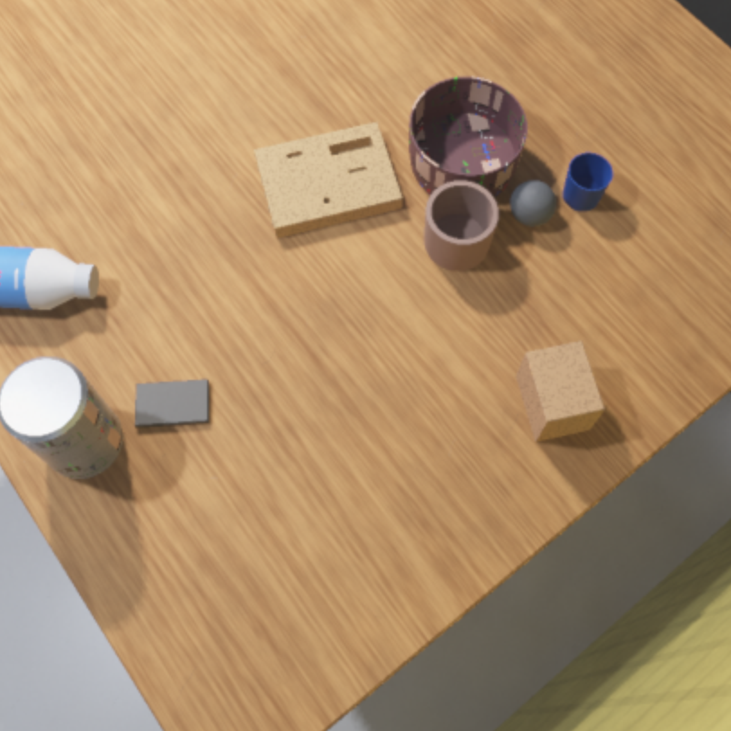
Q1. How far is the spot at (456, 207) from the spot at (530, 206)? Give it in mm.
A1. 69

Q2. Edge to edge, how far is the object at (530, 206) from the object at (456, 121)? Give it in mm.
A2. 12

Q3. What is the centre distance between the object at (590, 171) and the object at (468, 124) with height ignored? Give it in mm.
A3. 119

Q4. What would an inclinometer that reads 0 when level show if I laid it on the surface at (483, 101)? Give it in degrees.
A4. 87

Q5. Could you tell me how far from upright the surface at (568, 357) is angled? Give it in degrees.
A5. 90

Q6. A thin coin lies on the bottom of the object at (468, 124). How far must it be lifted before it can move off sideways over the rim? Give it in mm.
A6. 54

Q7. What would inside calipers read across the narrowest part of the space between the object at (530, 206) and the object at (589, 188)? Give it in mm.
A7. 14

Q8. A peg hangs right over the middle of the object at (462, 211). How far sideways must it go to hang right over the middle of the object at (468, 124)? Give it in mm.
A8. 90

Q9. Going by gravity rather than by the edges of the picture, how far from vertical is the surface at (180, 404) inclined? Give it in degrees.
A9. 90

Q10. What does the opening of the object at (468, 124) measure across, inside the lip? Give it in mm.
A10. 105

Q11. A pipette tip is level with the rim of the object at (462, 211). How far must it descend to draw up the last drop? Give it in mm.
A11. 52

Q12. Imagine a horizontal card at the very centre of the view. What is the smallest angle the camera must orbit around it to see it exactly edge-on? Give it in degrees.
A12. 70

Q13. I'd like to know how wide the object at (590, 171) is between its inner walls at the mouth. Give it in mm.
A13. 39

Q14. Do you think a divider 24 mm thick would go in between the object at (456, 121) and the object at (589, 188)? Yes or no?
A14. yes

